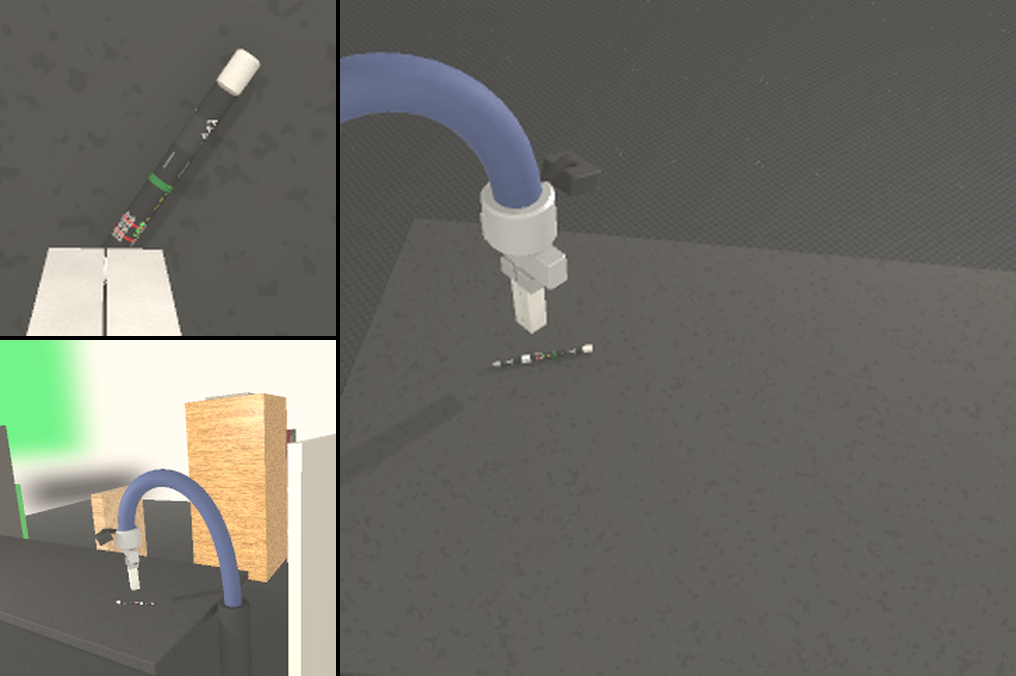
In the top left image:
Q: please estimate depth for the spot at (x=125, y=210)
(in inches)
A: 8.9
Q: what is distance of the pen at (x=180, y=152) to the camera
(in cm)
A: 21.4
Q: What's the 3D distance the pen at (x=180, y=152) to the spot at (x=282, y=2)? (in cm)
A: 5.2
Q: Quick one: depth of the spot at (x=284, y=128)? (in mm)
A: 224
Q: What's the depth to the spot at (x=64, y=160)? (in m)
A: 0.219
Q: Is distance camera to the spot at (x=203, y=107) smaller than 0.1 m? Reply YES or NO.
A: NO
